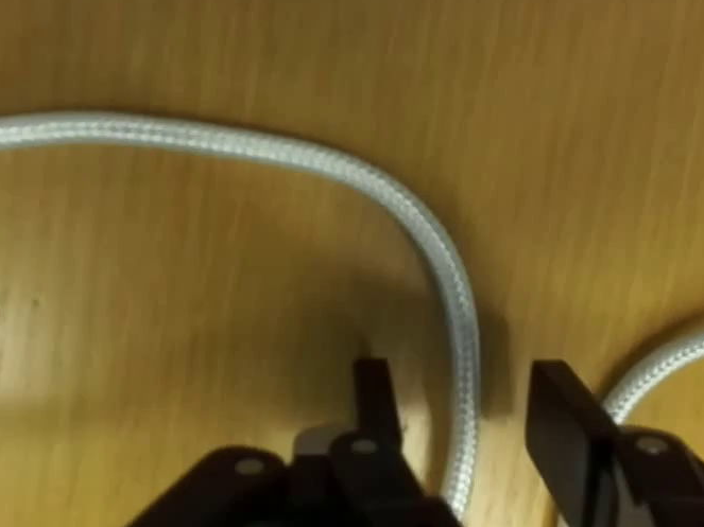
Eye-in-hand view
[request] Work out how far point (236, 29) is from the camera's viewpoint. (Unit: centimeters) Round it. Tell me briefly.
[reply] The z-distance from the camera to point (236, 29) is 16 centimeters.
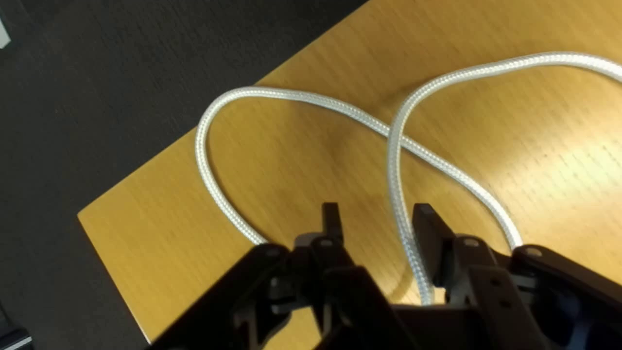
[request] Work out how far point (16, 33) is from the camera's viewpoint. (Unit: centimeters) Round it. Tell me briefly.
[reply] The z-distance from the camera to point (16, 33) is 149 centimeters.
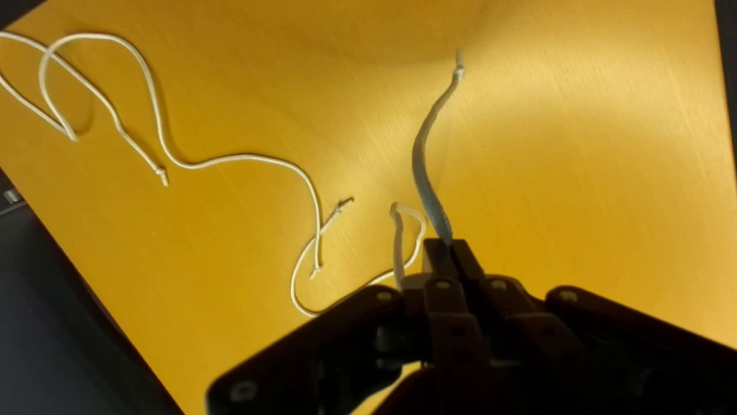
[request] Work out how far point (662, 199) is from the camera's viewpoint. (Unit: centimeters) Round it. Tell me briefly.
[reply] The z-distance from the camera to point (662, 199) is 50 centimeters.
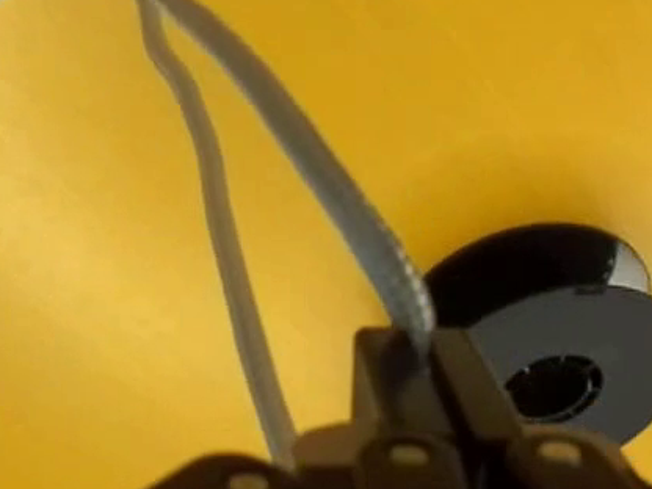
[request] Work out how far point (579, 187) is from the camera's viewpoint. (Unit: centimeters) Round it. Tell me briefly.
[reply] The z-distance from the camera to point (579, 187) is 81 centimeters.
